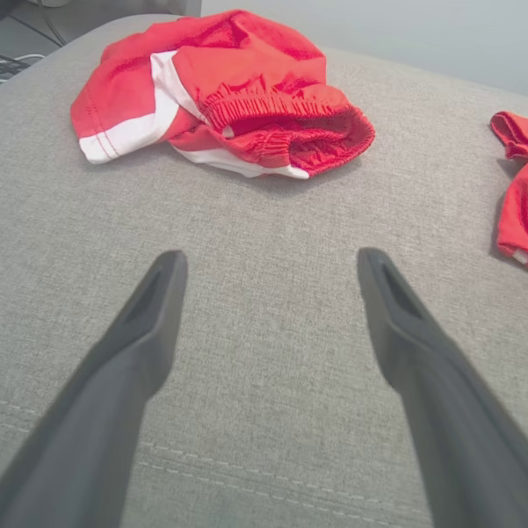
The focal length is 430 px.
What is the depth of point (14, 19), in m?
1.276
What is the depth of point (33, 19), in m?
1.318
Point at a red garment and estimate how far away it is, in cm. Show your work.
Position in the image: (211, 85)
Endpoints: (88, 80), (348, 102)
Size in pixels = √((348 - 88)² + (102 - 80)²) = 261 px
Physical size ≈ 17.4 cm
Distance = focal length × physical size / size in pixels = 430 × 17.4 / 261 = 28.7 cm
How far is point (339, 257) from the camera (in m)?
0.236
